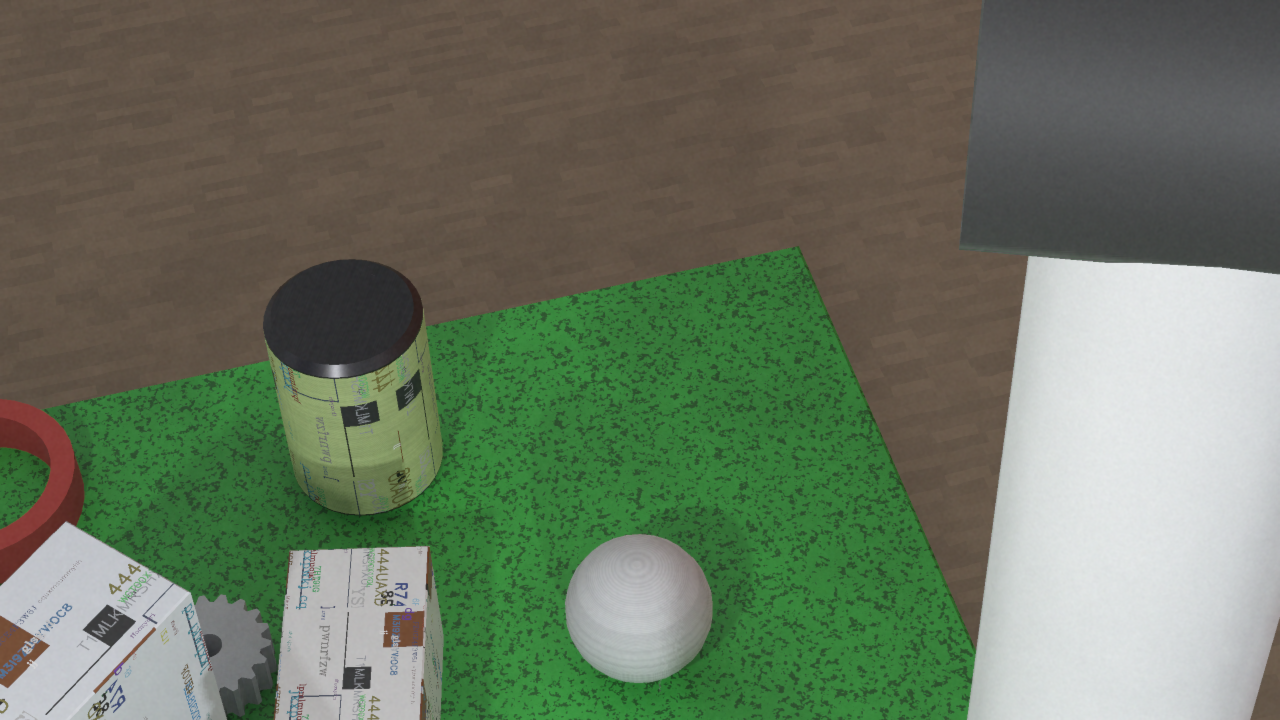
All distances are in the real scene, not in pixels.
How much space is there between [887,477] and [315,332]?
0.288 meters

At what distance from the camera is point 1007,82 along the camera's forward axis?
0.418m

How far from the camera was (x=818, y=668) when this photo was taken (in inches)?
43.57

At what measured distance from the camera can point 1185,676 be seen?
0.551 meters

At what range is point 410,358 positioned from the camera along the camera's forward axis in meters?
1.108

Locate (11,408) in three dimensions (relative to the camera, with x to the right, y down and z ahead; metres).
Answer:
(-0.310, 0.024, 1.193)

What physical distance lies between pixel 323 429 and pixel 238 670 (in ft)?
0.385

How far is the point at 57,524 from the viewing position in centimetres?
115.5

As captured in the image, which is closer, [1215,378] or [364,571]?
[1215,378]

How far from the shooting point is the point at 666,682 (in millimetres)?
1104

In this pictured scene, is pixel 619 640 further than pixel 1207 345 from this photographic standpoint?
Yes

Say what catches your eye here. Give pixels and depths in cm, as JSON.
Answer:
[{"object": "can", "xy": [355, 385], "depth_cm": 109.6}]

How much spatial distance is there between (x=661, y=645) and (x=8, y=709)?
295 millimetres

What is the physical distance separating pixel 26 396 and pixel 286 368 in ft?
3.441

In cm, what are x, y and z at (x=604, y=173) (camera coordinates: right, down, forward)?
(-3.3, -17.3, 224.2)

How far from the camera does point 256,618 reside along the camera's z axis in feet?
3.639

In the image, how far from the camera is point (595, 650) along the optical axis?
42.10 inches

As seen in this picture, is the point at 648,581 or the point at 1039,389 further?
the point at 648,581
